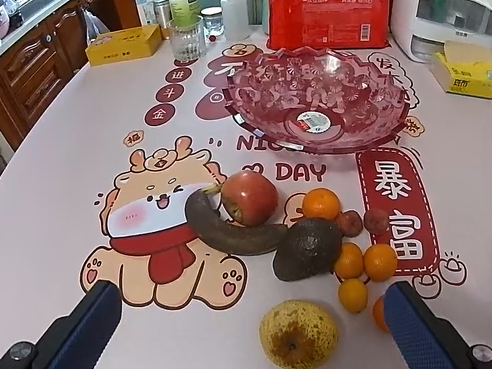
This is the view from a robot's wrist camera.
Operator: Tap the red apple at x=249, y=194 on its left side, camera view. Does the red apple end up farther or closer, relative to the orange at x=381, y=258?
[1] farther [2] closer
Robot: 2
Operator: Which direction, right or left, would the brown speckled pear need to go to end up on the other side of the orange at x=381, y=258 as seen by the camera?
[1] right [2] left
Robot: 1
